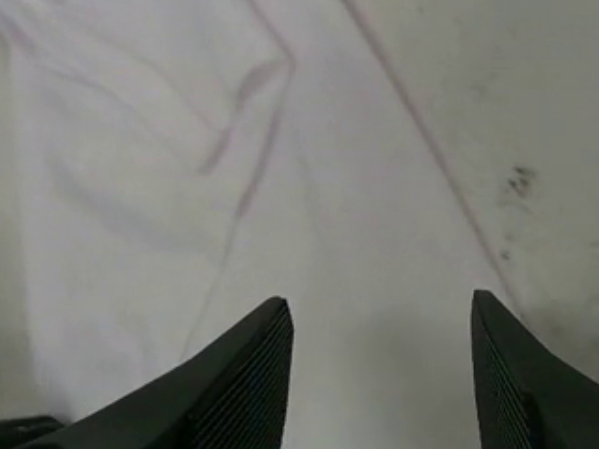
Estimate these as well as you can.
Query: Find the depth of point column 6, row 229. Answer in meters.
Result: 0.337 meters
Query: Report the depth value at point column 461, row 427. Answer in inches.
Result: 7.4 inches
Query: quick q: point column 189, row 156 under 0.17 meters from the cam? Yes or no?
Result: no
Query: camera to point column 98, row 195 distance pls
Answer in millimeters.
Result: 288 millimeters
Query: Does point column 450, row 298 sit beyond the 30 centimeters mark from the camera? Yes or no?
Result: no
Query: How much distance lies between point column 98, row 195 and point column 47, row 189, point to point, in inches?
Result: 1.3 inches
